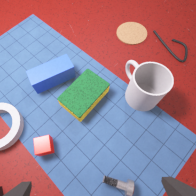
I need to center on the block near (43,145). Shift left or right?
left
How far am I from the bolt, measured at the fingertips? In cm, please. Round it.
25 centimeters
Compute the depth of the block near (43,145) in camera coordinates. In cm, please. Round it.
35 centimeters
How far is the mug from the fingertips, broken down into sideways, up-down and forward-back? In cm, please. Round it.
right 17 centimeters / up 1 centimeter / forward 31 centimeters
